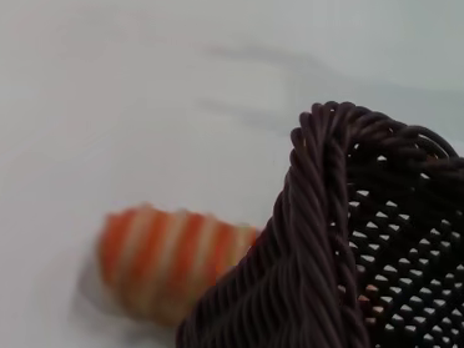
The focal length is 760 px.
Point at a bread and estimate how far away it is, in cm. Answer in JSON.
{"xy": [175, 260], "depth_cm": 47.1}
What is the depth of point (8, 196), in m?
0.57
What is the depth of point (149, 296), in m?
0.48
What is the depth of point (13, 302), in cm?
50.0
